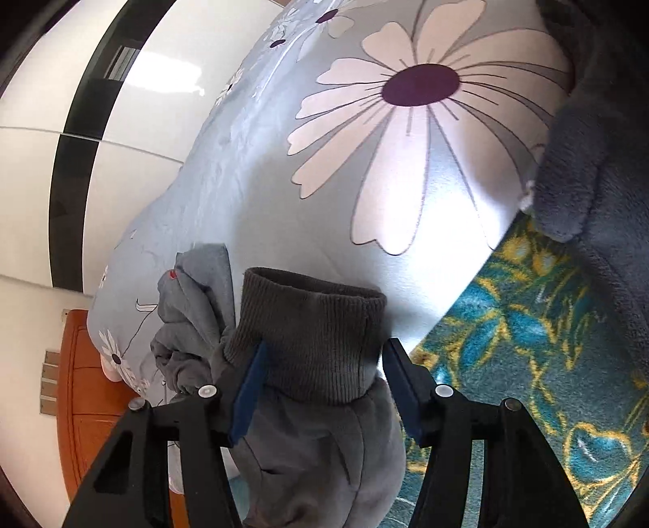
* **the teal floral blanket near x=528, y=332 to the ribbed cuff near x=321, y=329 straight line:** 117 millimeters
* **true width of the ribbed cuff:** 70 millimeters
